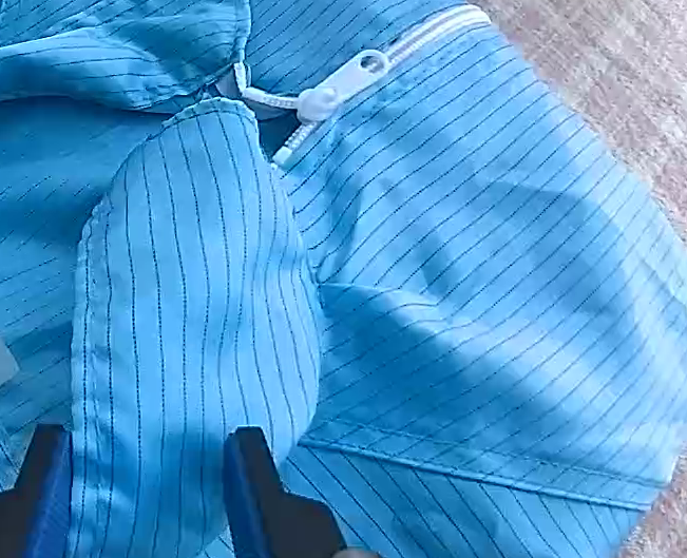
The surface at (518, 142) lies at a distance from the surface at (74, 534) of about 157 millimeters.
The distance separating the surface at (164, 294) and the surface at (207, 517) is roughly 46 millimeters.
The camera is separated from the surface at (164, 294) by 122 millimeters.
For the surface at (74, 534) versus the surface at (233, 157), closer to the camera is the surface at (74, 534).
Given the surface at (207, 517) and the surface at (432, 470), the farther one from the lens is the surface at (432, 470).
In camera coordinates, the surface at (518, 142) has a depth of 188 millimeters.
